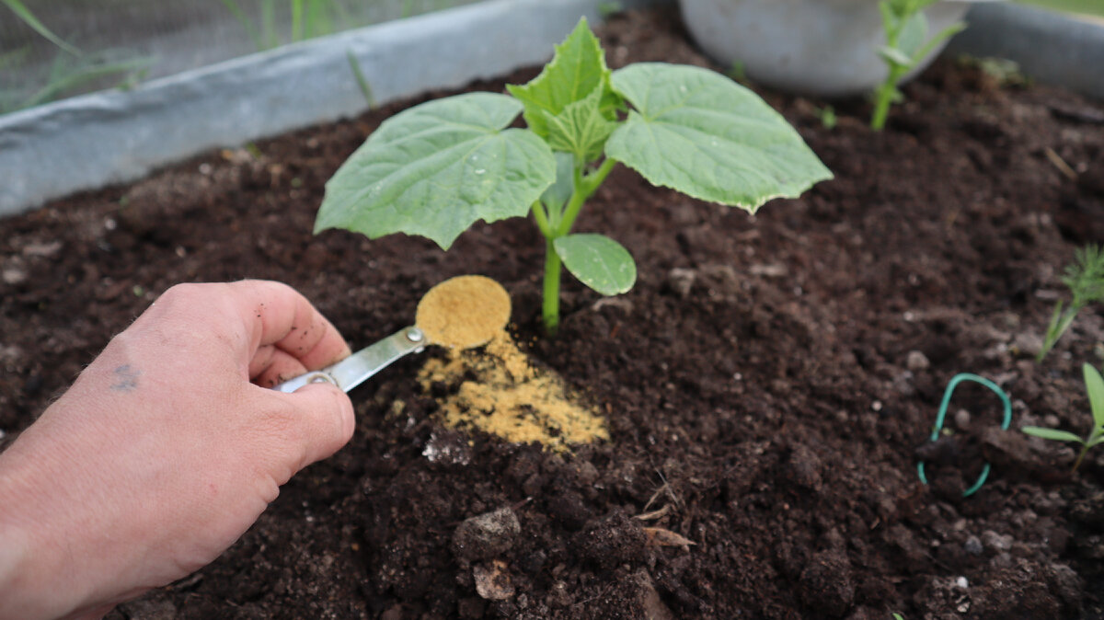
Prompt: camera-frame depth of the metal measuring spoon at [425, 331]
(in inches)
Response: 12 inches or so.

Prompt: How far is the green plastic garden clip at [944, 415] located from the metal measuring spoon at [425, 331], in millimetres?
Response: roughly 206 millimetres

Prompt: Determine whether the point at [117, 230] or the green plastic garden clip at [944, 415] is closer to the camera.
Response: Going with the green plastic garden clip at [944, 415].

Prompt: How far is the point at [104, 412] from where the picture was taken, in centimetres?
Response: I'd estimate 20 centimetres.

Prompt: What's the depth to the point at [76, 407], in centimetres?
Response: It's 20 centimetres away.

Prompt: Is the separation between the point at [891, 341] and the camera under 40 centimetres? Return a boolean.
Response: True

